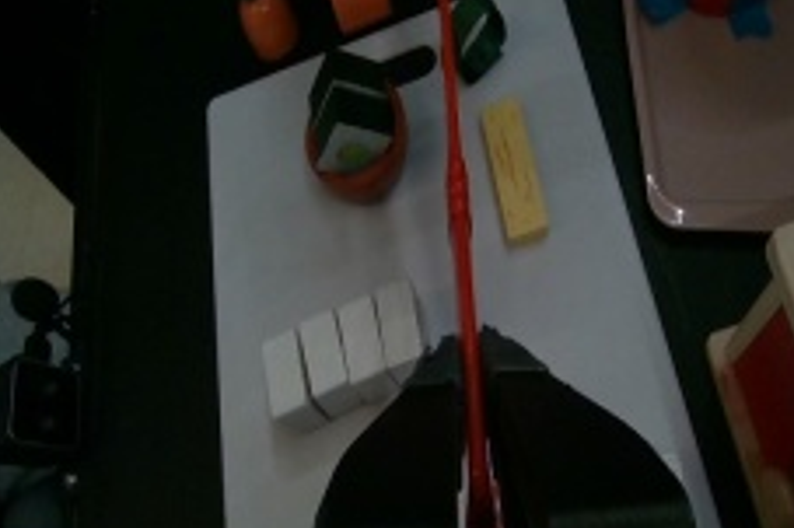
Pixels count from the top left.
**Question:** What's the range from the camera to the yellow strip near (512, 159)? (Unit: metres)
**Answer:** It's roughly 0.353 m from the lens.

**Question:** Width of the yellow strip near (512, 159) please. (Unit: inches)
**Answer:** Approximately 0.9 in.

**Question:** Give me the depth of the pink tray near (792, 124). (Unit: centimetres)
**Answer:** It's 33.5 cm away.

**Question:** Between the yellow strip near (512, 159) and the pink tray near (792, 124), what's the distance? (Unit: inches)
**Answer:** Somewhere around 6.8 in.

